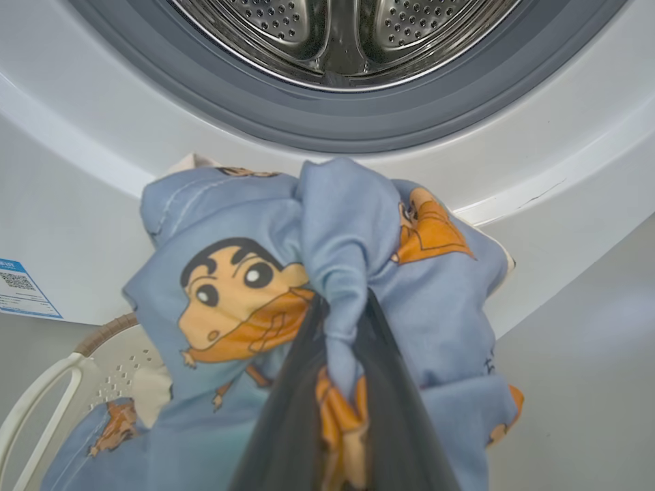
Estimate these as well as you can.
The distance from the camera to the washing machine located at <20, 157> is 223 millimetres.
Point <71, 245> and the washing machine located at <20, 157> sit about 88 millimetres from each other.
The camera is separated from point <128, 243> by 285 millimetres.
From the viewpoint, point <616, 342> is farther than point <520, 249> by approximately 285 millimetres.
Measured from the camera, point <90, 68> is 192 millimetres away.
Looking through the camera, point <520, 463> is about 406 millimetres away.
